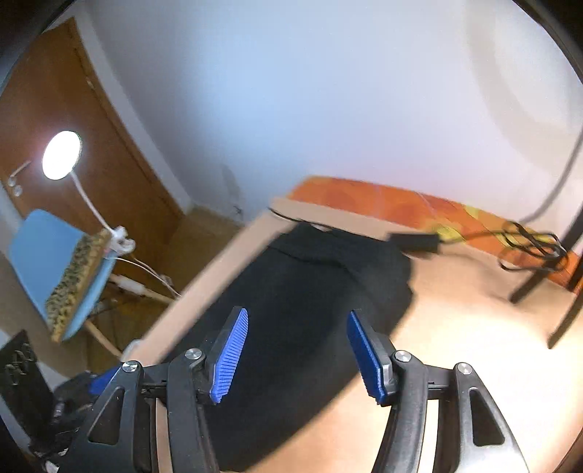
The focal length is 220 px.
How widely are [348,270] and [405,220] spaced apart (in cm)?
11.8

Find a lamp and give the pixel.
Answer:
(61,154)

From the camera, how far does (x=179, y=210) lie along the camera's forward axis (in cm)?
128.1

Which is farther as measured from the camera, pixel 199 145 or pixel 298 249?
pixel 199 145

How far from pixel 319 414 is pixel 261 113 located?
563 millimetres

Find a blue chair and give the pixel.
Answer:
(50,262)

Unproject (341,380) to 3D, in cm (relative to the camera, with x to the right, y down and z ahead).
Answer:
(4.8, 12.9, 19.0)

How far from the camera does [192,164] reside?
916 mm

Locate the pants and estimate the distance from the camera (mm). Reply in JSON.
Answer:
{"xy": [310, 298], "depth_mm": 257}

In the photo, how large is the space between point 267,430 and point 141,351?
0.257 meters

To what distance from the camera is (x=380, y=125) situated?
29.2cm

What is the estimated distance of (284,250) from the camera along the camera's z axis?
0.331m

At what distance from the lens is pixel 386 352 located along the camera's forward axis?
7.7 centimetres

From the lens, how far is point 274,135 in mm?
478

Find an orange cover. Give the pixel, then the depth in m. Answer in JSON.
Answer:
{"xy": [401, 203], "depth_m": 0.313}

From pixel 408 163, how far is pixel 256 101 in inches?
14.37

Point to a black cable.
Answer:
(528, 243)

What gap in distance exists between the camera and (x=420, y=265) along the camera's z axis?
0.239 meters

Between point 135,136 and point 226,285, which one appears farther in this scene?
point 135,136

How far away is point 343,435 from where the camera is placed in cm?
15.4

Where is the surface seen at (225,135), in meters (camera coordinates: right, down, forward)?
(-0.205, -0.346, 0.605)

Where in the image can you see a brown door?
(90, 127)

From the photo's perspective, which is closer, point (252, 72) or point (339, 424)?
point (339, 424)
